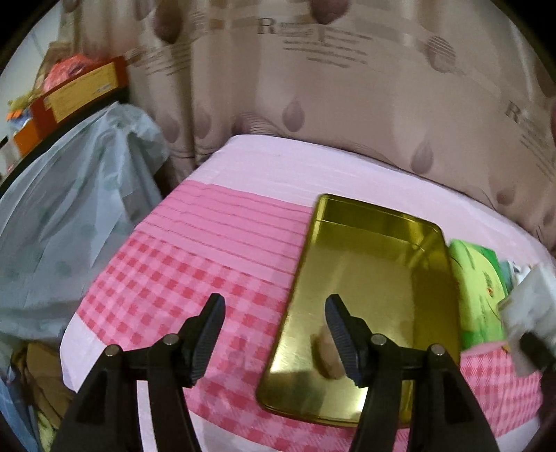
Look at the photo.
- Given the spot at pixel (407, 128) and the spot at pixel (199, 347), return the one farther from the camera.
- The spot at pixel (407, 128) sits farther back.
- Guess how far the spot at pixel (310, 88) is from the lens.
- The spot at pixel (310, 88) sits about 33.7 cm away.
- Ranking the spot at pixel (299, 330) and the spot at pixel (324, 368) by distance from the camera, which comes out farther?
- The spot at pixel (299, 330), it's more distant.
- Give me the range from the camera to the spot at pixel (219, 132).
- 45.3 cm.
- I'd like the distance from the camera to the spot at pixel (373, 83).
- Roughly 26.9 cm.
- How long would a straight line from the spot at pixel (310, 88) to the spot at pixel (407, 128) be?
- roughly 20.3 cm
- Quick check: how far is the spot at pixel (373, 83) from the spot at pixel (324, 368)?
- Estimated: 42.4 cm.
